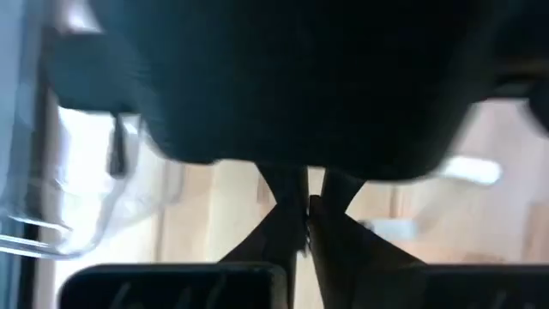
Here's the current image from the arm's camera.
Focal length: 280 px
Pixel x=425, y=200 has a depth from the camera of 23.0 centimeters.
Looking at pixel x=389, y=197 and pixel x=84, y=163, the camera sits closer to pixel x=389, y=197.
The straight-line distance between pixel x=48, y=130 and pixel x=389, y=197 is 34.0 centimeters.
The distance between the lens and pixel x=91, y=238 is 28.0 centimeters.
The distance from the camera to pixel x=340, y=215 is 8.4 centimeters.
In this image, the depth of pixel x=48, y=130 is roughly 28.4 centimeters.
